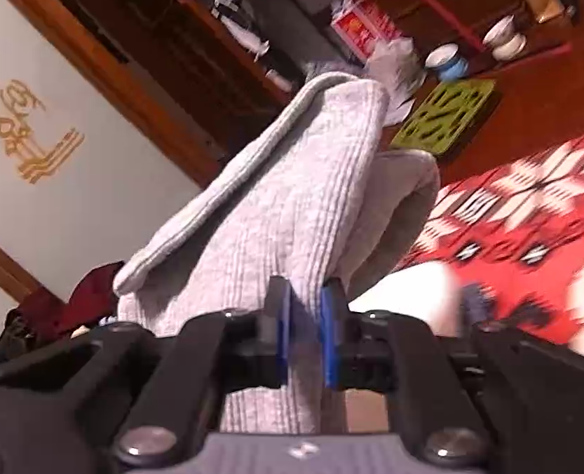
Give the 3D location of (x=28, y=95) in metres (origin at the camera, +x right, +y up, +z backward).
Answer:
(-0.876, 0.443, -1.517)

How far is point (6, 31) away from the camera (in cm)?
149.2

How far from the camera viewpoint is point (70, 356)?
7.8 centimetres

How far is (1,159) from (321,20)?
1.552 meters

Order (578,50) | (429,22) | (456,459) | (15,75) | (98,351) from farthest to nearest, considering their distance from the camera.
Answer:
(429,22)
(15,75)
(578,50)
(98,351)
(456,459)

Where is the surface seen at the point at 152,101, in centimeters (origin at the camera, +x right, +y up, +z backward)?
(-49.8, 47.2, -175.6)

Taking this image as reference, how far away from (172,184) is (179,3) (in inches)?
31.23

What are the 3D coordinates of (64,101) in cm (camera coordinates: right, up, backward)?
(-77.1, 43.7, -159.6)

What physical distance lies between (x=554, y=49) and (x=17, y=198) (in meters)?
1.744

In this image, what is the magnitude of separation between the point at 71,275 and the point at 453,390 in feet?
5.264

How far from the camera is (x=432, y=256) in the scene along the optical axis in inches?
18.95

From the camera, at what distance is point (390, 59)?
6.060ft

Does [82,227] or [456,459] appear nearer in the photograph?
[456,459]

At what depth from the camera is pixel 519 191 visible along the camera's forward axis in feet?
1.473

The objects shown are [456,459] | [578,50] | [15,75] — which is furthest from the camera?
[15,75]

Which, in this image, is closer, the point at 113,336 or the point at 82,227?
the point at 113,336

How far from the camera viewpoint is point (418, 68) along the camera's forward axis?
1858 mm

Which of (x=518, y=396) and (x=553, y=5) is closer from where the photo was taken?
(x=518, y=396)

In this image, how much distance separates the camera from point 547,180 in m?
0.430

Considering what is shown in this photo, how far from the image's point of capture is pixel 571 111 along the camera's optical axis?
1207 millimetres

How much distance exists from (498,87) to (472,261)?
1.289 meters

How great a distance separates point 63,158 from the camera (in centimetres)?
156.2

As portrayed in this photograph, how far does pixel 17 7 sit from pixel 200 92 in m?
1.295
